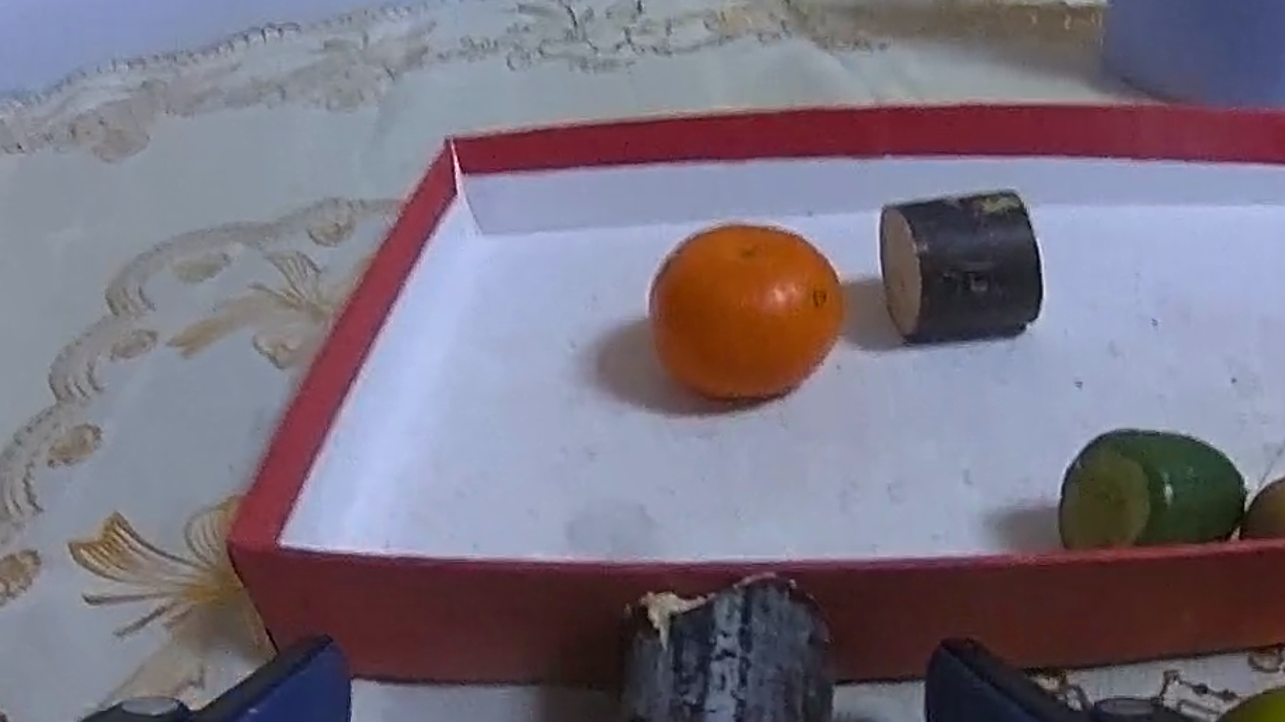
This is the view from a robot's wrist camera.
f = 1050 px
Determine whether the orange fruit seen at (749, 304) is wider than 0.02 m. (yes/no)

Yes.

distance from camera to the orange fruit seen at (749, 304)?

0.228 m.

